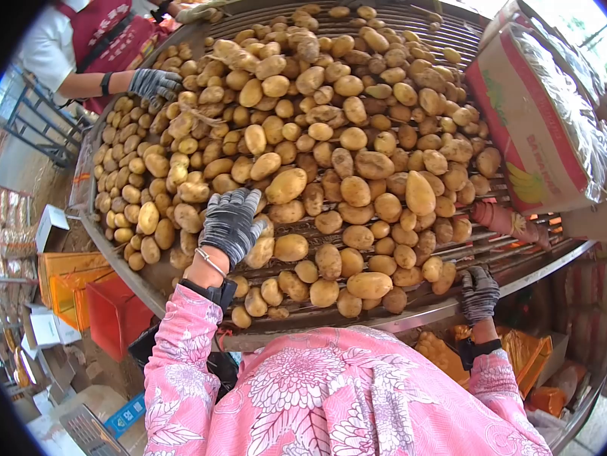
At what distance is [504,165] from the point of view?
39.8 centimetres

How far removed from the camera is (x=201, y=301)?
0.28m

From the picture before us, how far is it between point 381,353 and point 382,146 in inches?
13.47

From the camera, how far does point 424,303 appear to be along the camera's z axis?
1.309 ft

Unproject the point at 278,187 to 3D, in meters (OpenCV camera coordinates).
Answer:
(-0.043, -0.069, 0.390)

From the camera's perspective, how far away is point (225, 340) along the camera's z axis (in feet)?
1.29

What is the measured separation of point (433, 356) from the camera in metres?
1.04

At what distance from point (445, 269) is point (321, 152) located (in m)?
0.33

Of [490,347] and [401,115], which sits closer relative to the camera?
[490,347]

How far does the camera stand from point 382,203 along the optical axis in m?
0.39

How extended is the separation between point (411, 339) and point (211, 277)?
4.258ft

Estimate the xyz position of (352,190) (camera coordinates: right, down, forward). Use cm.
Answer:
(8.2, -6.2, 37.8)

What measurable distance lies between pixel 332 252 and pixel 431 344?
111.3 centimetres

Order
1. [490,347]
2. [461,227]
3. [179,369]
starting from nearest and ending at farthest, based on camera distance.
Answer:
[179,369] → [490,347] → [461,227]

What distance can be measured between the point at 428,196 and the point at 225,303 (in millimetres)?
384

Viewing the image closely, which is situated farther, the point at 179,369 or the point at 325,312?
the point at 325,312

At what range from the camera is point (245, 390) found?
198 mm

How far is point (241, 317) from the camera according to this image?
16.24 inches

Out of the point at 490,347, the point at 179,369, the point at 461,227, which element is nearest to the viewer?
the point at 179,369

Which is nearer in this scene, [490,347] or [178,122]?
[490,347]

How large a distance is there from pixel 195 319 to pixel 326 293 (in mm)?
222

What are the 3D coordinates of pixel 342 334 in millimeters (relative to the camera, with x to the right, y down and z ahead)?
(50, 141, 283)

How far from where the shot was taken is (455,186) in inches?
14.78
